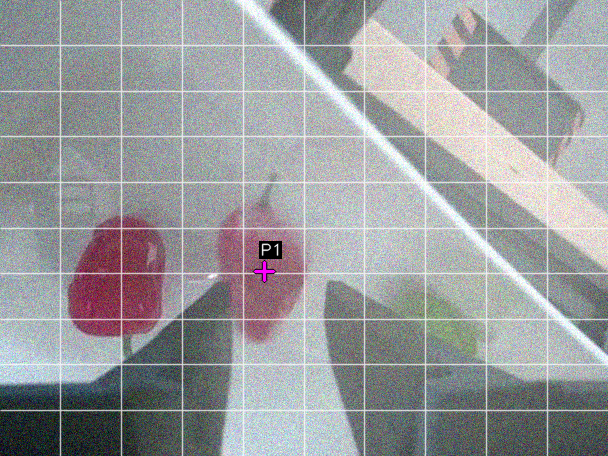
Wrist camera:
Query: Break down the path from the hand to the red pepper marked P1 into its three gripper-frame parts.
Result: 0.6 centimetres left, 0.4 centimetres up, 0.8 centimetres forward
